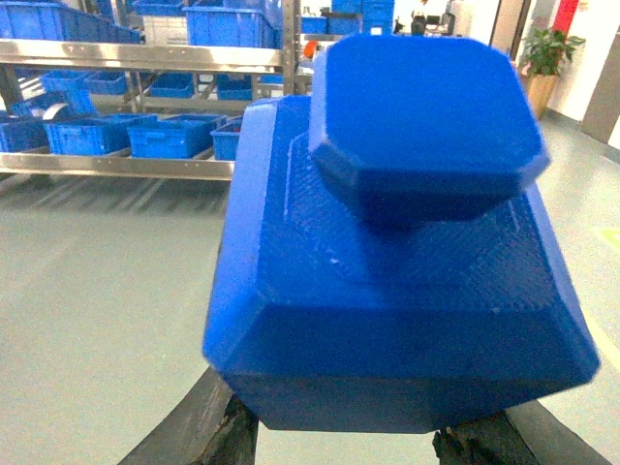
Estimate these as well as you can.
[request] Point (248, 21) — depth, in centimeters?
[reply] 171.5
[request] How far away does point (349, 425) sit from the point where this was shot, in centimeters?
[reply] 8.3
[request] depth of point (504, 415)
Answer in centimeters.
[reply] 6.9
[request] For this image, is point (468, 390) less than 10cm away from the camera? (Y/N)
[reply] Y
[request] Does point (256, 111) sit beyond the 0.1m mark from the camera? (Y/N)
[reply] N
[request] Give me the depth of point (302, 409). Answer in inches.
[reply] 3.0
